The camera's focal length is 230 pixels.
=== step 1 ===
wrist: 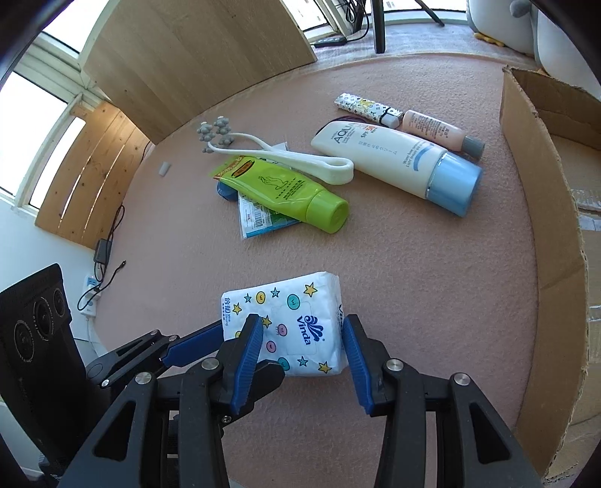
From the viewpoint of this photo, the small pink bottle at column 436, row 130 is 139 millimeters away.
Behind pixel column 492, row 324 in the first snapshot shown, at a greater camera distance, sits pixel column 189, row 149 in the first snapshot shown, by 275 millimeters.
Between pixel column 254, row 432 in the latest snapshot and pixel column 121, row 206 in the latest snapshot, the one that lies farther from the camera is pixel column 121, row 206 in the latest snapshot.
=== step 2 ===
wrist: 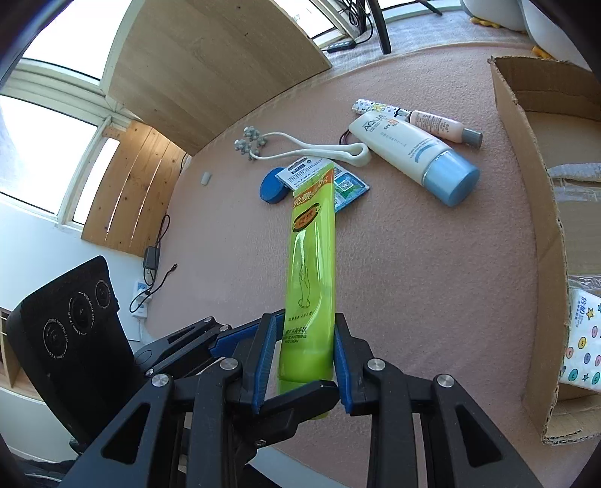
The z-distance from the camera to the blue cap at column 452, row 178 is 134 millimeters.
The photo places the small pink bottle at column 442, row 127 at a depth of 152 millimeters.
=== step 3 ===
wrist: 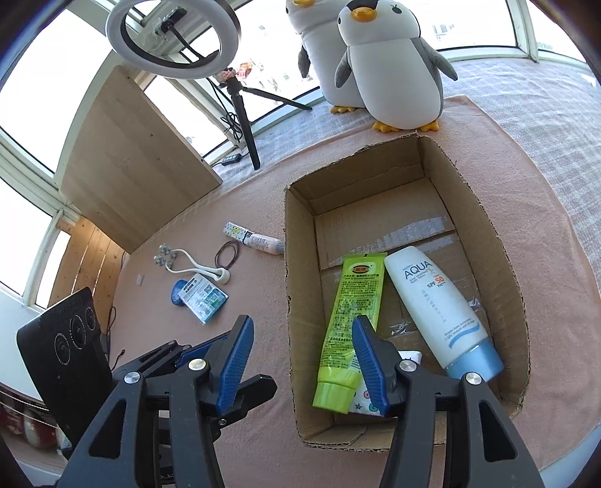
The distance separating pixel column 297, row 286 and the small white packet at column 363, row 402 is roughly 117 millimeters.
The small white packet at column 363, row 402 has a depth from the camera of 151 millimeters.
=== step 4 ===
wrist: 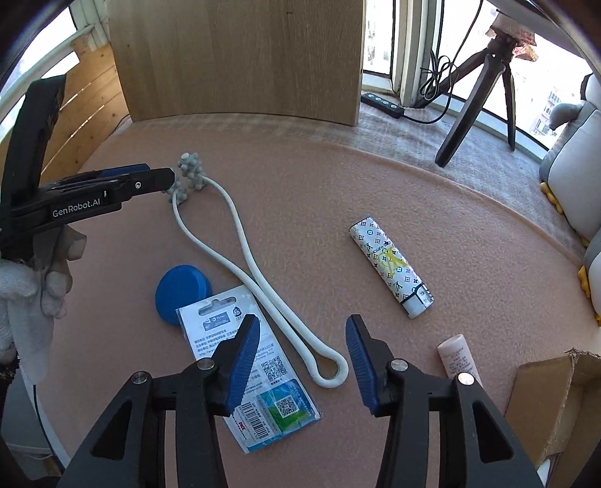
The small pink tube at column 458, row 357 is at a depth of 114 millimeters.
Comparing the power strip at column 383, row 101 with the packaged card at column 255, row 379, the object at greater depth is the power strip.
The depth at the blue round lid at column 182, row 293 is 161 millimeters.
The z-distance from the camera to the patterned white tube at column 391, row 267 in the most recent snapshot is 155 millimeters.
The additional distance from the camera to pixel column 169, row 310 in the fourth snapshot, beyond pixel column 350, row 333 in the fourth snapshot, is 49 millimeters.
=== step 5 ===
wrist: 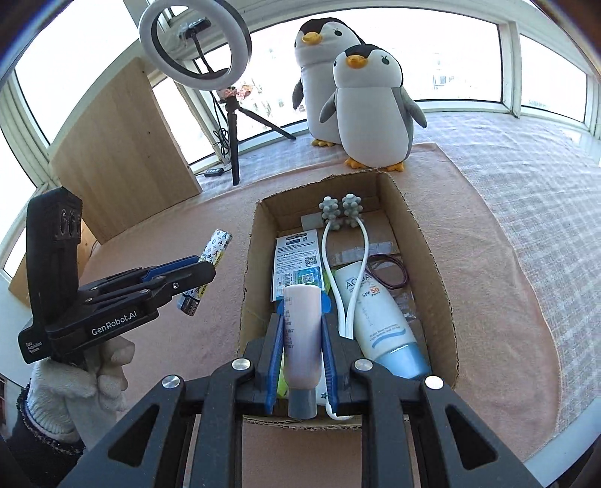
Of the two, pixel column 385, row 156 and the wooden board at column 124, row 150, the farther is the wooden board at column 124, row 150.
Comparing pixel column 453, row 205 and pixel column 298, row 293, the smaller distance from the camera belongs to pixel column 298, row 293.
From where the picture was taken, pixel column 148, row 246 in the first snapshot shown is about 338 millimeters away.
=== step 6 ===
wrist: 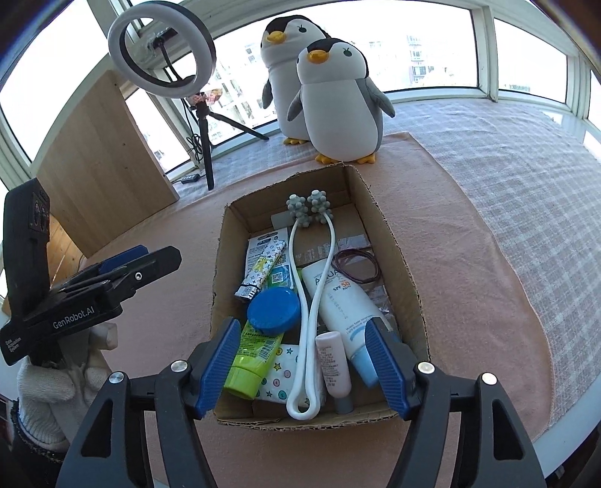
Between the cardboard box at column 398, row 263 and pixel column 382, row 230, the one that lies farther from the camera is pixel column 382, row 230.
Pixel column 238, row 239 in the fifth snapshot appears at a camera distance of 367 millimeters.
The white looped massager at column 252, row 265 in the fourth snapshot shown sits 170 millimeters from the camera.
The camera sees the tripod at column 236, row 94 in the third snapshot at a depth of 355 millimeters.
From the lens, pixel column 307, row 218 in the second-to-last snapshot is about 310 millimeters away.
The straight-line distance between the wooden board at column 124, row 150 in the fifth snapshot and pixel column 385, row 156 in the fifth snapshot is 618 millimeters.
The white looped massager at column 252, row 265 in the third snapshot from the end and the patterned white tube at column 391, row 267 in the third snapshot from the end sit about 101 millimeters from each other.
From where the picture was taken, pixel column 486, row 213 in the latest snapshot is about 233 millimeters away.
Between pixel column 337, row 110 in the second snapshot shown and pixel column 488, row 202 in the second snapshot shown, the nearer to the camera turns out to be pixel column 488, row 202 in the second snapshot shown.
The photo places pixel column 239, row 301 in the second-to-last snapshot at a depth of 294 millimeters.
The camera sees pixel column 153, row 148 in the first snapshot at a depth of 565 millimeters.
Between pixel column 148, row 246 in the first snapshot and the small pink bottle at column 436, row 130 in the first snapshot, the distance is 428 millimeters.
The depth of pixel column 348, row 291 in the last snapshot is 207 millimeters.
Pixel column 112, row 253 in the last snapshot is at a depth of 522 millimeters.
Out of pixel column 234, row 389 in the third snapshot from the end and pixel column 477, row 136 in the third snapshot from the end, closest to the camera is pixel column 234, row 389 in the third snapshot from the end.
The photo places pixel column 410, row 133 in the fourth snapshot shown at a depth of 237 millimeters.
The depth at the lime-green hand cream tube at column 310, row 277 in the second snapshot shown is 121 millimeters.
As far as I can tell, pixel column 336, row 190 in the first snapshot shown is 187 millimeters from the camera.
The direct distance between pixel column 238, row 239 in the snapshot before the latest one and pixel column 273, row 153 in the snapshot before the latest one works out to 277 millimeters.
